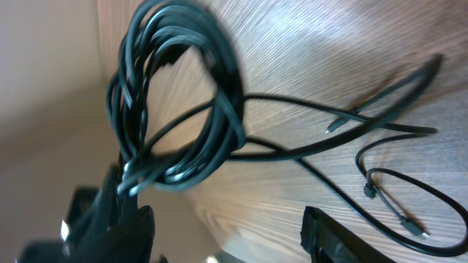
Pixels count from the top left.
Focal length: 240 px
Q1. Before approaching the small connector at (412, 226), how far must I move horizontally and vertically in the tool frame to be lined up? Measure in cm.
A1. Go 17.1 centimeters right and 10.4 centimeters down.

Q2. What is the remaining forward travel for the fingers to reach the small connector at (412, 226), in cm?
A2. The small connector at (412, 226): 9.5 centimeters.

